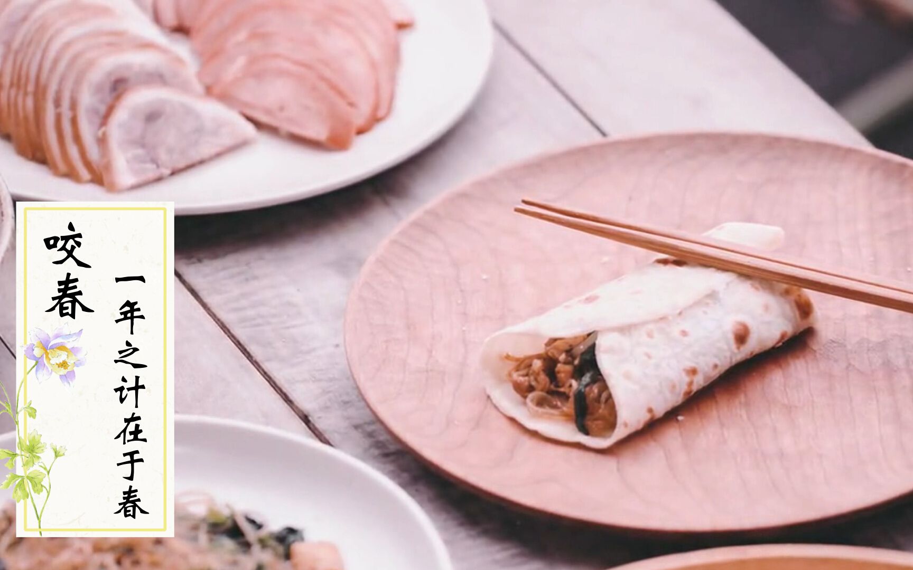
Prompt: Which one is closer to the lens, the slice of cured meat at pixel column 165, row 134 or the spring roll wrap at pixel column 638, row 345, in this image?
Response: spring roll wrap

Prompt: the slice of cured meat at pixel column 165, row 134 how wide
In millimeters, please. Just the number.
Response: 37

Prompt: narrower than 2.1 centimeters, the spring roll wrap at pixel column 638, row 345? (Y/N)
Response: N

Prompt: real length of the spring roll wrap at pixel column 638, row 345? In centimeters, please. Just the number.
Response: 11.7

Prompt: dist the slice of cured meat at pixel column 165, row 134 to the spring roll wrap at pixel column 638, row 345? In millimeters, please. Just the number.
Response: 236

